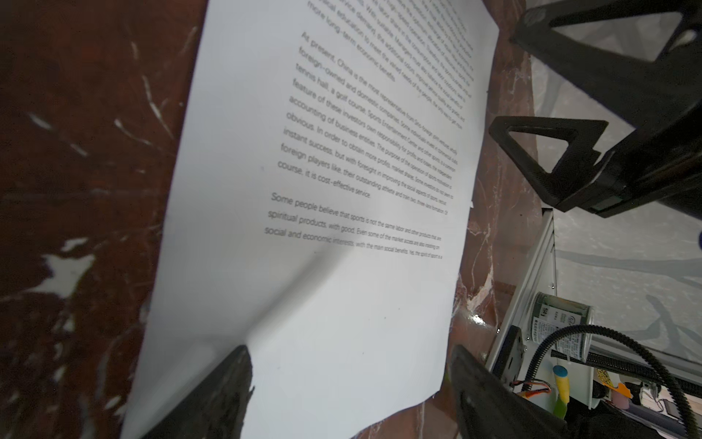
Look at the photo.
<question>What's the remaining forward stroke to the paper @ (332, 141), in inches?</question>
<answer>2.3 in</answer>
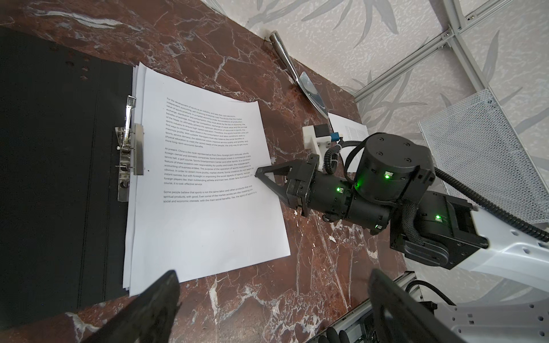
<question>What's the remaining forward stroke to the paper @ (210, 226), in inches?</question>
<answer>7.0 in</answer>
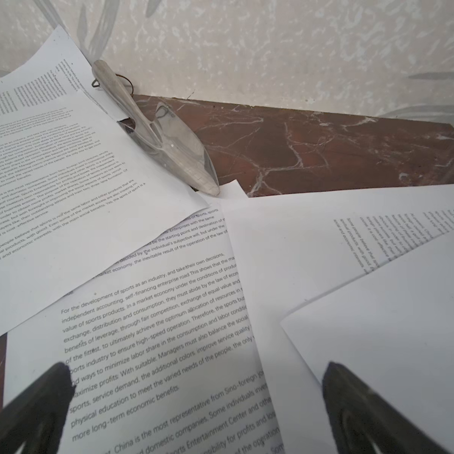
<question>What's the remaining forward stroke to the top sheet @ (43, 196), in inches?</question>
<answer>6.9 in</answer>
